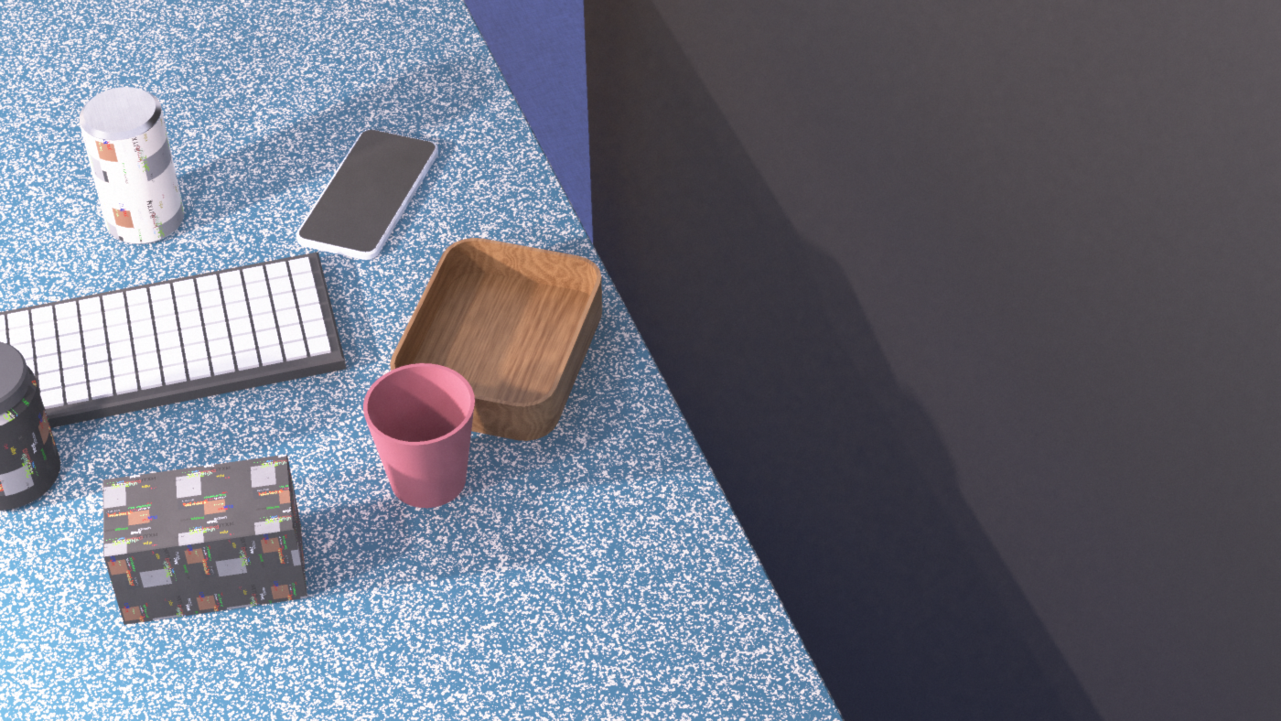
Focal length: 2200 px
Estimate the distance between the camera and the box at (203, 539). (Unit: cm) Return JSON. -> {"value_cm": 152}
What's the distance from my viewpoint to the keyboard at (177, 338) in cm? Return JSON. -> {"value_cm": 175}
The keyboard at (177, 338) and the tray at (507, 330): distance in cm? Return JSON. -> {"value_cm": 26}
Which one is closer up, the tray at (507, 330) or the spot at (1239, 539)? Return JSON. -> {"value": "spot at (1239, 539)"}
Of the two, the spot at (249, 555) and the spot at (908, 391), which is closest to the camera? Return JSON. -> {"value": "spot at (249, 555)"}
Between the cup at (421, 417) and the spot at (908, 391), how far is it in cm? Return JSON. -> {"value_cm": 41}
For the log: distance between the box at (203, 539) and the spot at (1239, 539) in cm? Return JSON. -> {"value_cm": 69}
